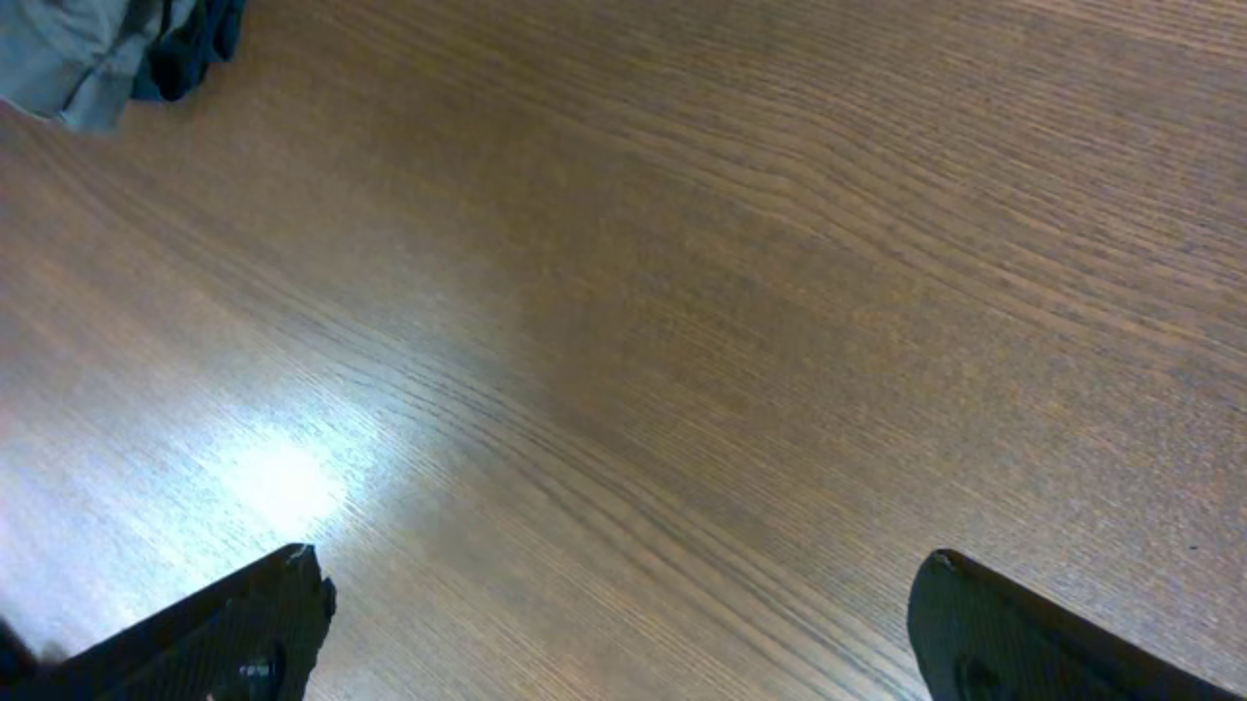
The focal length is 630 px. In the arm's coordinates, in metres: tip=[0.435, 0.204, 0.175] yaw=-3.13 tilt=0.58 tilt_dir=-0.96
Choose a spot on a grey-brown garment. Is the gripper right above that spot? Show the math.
Grey-brown garment: pixel (75, 41)
Spot straight below the gripper: (769, 450)
Gap right in the image ≈ -0.343 m
Gap up in the image ≈ 0.201 m
Image right, in the arm's axes = (cos(yaw), sin(yaw)) = (cos(-3.13), sin(-3.13)) = (-1.000, -0.012)
Image up, in the arm's axes = (-sin(yaw), cos(yaw)) = (0.012, -1.000)
Move = gap right · image right + gap up · image up = -0.343 · (-1.000, -0.012) + 0.201 · (0.012, -1.000) = (0.345, -0.197) m
Target = tip + move = (0.435, 0.204) + (0.345, -0.197) = (0.780, 0.007) m
Distance to move = √(0.345² + (-0.197)²) = 0.397 m
Lined up (within 0.02 m)? 0.397 ≥ 0.02, so no
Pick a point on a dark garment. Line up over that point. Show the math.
Dark garment: pixel (197, 47)
Spot straight below the gripper: (769, 450)
Gap right in the image ≈ -0.326 m
Gap up in the image ≈ 0.222 m
Image right, in the arm's axes = (cos(yaw), sin(yaw)) = (cos(-3.13), sin(-3.13)) = (-1.000, -0.012)
Image up, in the arm's axes = (-sin(yaw), cos(yaw)) = (0.012, -1.000)
Move = gap right · image right + gap up · image up = -0.326 · (-1.000, -0.012) + 0.222 · (0.012, -1.000) = (0.329, -0.218) m
Target = tip + move = (0.435, 0.204) + (0.329, -0.218) = (0.764, -0.014) m
Distance to move = √(0.329² + (-0.218)²) = 0.395 m
Lined up already (within 0.02 m)? 0.395 ≥ 0.02, so no
